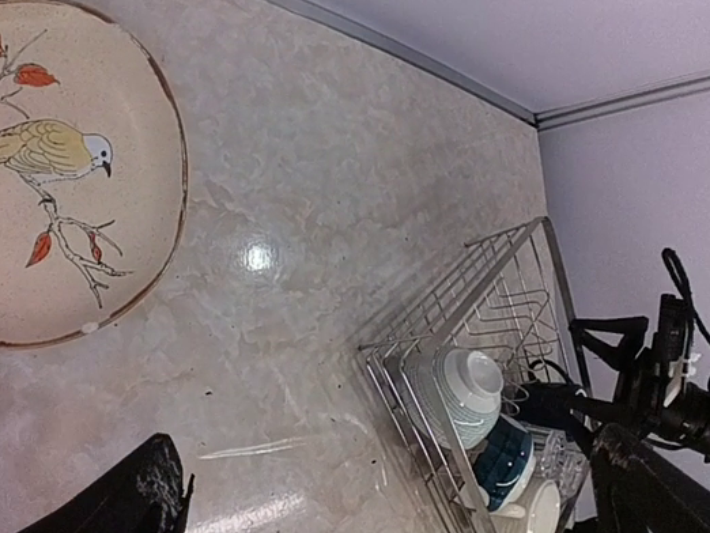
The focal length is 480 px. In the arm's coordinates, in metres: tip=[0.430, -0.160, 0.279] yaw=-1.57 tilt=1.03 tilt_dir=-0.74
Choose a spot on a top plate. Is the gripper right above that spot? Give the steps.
Top plate: pixel (120, 237)
Where the gripper would land: (84, 369)
Error right in the image ~ 0.007 m
Error up in the image ~ 0.083 m
Image right, in the arm's axes = (cos(yaw), sin(yaw)) = (cos(-1.57), sin(-1.57)) = (0.001, -1.000)
Image up, in the arm's axes = (-sin(yaw), cos(yaw)) = (1.000, 0.001)
Move = error right * image right + error up * image up = 0.007 * (0.001, -1.000) + 0.083 * (1.000, 0.001) = (0.083, -0.007) m
New position = tip + move = (0.430, -0.160) + (0.083, -0.007) = (0.513, -0.167) m
Distance to move = sqrt(0.083**2 + (-0.007)**2) = 0.083 m
Lined up (within 0.02 m)? 0.083 >= 0.02, so no
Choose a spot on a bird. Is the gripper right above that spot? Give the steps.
Bird: pixel (31, 148)
Where the gripper would land: (84, 369)
Error right in the image ~ -0.058 m
Error up in the image ~ 0.123 m
Image right, in the arm's axes = (cos(yaw), sin(yaw)) = (cos(-1.57), sin(-1.57)) = (0.001, -1.000)
Image up, in the arm's axes = (-sin(yaw), cos(yaw)) = (1.000, 0.001)
Move = error right * image right + error up * image up = -0.058 * (0.001, -1.000) + 0.123 * (1.000, 0.001) = (0.123, 0.058) m
New position = tip + move = (0.430, -0.160) + (0.123, 0.058) = (0.553, -0.102) m
Distance to move = sqrt(0.123**2 + 0.058**2) = 0.136 m
Lined up (within 0.02 m)? 0.136 >= 0.02, so no
